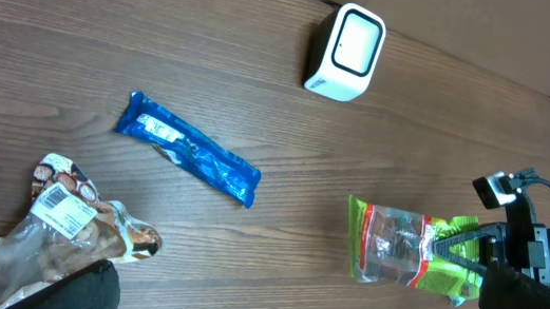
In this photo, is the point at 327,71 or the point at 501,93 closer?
the point at 327,71

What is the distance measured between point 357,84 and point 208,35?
0.228m

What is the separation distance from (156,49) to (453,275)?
453 millimetres

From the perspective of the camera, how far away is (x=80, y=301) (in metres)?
0.076

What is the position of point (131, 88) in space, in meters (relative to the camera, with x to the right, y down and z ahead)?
(-0.178, -0.083, 0.436)

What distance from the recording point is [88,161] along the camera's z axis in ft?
1.341

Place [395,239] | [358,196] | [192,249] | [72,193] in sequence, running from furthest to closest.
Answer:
[358,196] > [192,249] > [395,239] > [72,193]

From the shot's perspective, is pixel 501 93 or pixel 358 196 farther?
pixel 501 93

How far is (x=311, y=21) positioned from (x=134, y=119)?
0.324 metres

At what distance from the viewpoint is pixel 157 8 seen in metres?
0.457

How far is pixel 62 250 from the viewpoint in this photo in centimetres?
34.4

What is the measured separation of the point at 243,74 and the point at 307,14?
0.161 m

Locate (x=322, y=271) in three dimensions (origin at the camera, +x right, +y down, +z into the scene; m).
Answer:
(0.075, 0.184, 0.533)

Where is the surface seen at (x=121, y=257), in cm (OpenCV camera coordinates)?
(-16.3, 11.0, 37.1)

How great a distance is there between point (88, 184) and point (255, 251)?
234 millimetres

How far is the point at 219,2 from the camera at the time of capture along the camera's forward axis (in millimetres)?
495

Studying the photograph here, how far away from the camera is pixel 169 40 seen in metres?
0.461

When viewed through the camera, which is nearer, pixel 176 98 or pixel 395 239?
pixel 395 239

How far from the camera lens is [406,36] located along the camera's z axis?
2.152 feet

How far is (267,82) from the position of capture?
0.518 m

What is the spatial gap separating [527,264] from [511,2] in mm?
425

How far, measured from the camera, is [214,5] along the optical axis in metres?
0.491

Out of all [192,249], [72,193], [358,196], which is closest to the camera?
[72,193]
